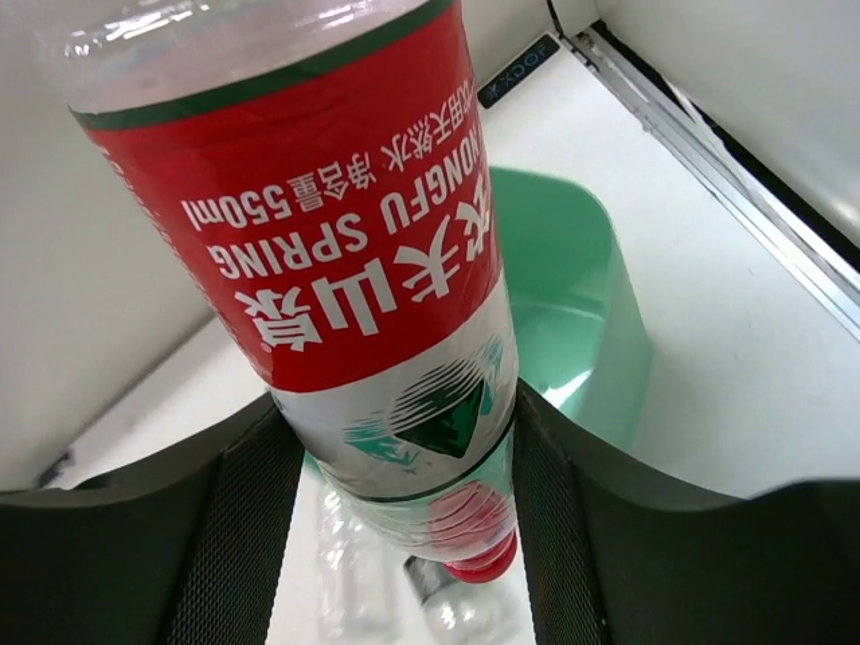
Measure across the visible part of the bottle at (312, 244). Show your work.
True size ≈ 5.6 cm
Edges: (216, 312), (480, 127)
Size in pixels = √((480 - 216)² + (312 - 127)²) = 322 px
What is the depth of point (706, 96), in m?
0.526
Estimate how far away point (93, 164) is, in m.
0.522
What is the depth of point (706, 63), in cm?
48.9
